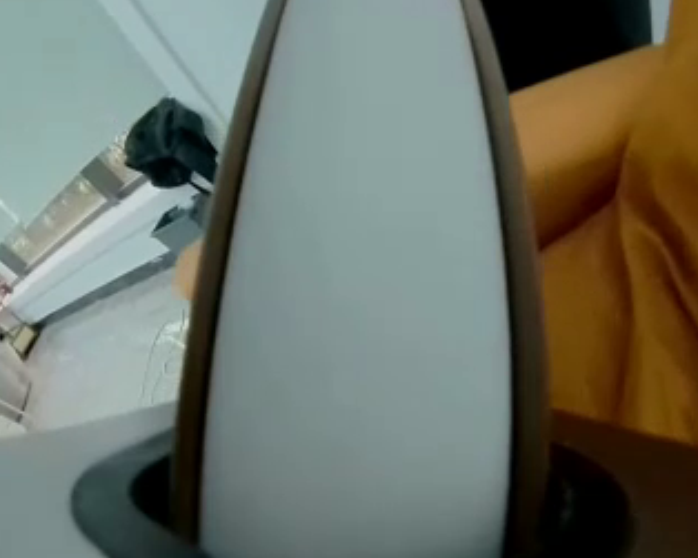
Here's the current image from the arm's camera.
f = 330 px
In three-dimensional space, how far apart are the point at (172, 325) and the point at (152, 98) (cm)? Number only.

95

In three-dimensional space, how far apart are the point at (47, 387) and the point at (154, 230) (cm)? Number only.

129

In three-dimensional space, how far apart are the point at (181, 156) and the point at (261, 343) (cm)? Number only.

120

